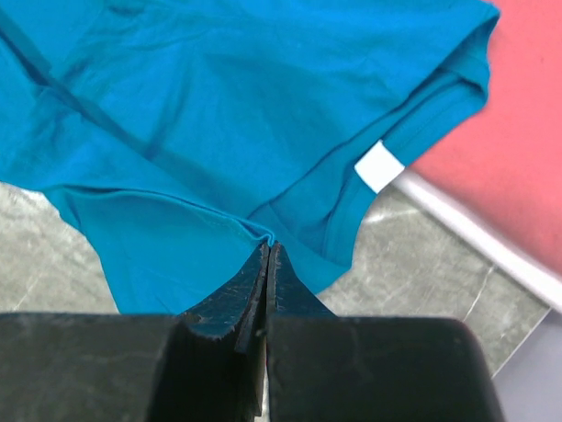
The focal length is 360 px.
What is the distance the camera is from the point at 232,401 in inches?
2.46

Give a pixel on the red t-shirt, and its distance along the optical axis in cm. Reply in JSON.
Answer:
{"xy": [523, 128], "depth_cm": 22.5}

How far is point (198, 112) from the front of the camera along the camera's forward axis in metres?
0.256

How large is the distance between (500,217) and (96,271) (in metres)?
0.281

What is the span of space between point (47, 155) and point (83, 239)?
64 mm

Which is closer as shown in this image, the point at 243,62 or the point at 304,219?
the point at 243,62

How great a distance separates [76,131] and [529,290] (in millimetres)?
355

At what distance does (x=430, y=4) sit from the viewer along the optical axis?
21.2 cm

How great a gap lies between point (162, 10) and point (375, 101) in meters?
0.161

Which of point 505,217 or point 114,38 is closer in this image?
point 505,217

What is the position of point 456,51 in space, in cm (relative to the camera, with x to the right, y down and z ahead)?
(10.6, -9.6, 21.5)

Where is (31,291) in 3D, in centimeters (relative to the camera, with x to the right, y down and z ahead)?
(-18.1, 5.9, 26.1)

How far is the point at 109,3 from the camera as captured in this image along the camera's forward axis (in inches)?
9.79

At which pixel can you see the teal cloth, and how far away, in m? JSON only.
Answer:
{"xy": [212, 101], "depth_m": 0.257}

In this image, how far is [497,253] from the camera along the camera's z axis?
0.262m

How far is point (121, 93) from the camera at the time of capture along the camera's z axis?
0.828ft

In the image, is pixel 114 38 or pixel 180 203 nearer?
pixel 180 203

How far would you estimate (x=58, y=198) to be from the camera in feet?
0.813

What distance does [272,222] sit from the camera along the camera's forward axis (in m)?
0.260
